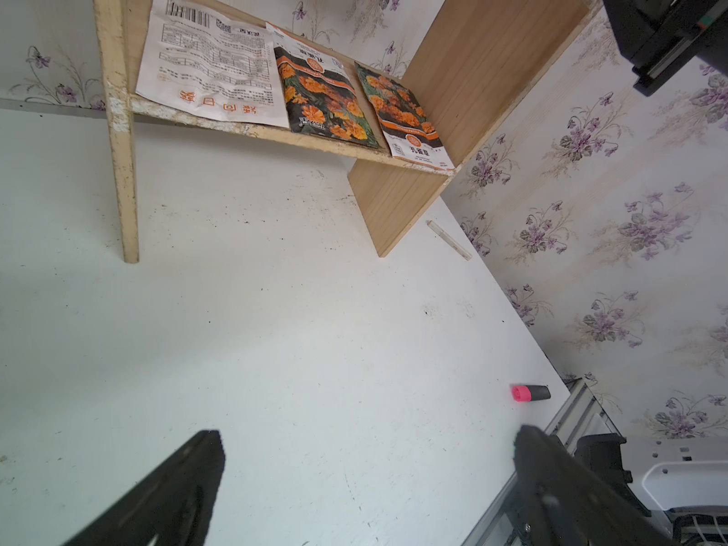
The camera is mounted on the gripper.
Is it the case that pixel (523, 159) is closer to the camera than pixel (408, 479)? no
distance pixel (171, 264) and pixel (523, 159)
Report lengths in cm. Around 78 cm.
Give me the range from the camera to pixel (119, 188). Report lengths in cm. It's about 28 cm away.
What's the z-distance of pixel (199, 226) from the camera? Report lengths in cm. Approximately 44 cm.
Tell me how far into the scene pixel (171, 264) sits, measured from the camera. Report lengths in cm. Roughly 39 cm from the viewpoint.
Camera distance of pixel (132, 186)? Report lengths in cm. It's 29 cm away.
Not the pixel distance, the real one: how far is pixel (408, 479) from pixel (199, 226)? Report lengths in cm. approx 43 cm
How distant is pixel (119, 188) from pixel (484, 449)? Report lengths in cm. approx 57 cm
